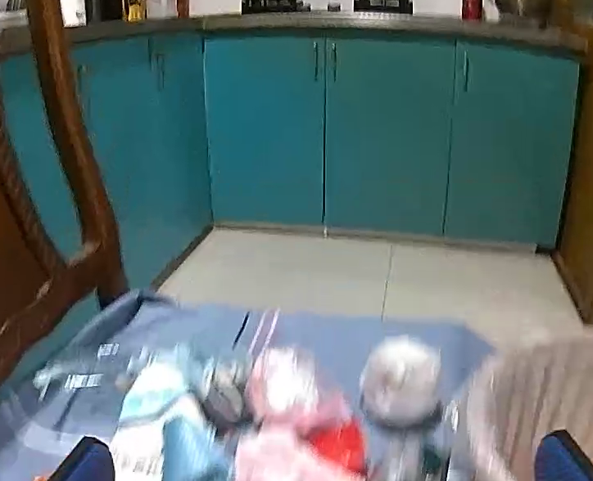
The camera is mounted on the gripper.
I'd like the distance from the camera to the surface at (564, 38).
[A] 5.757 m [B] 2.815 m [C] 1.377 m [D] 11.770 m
[C]

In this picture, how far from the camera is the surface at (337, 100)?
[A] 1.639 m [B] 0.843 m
[A]

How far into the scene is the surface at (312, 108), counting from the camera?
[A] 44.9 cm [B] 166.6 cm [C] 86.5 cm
[B]

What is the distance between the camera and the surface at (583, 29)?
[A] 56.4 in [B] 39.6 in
[A]

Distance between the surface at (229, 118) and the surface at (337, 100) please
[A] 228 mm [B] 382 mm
[B]

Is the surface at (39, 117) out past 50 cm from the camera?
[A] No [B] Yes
[B]

